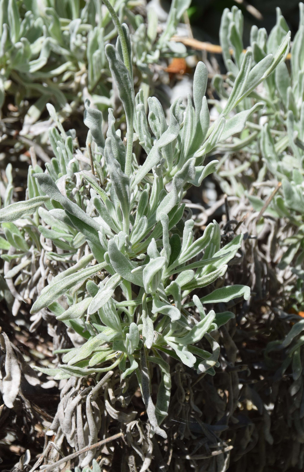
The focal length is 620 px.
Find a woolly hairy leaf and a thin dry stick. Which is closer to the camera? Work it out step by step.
Woolly hairy leaf: at (63, 287), depth ≈ 26.8 cm
Thin dry stick: at (205, 45), depth ≈ 44.2 cm
Comparison: 26.8 < 44.2
Closer to the camera: woolly hairy leaf
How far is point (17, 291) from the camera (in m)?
0.34
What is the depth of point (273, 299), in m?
0.35
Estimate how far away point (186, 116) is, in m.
0.27
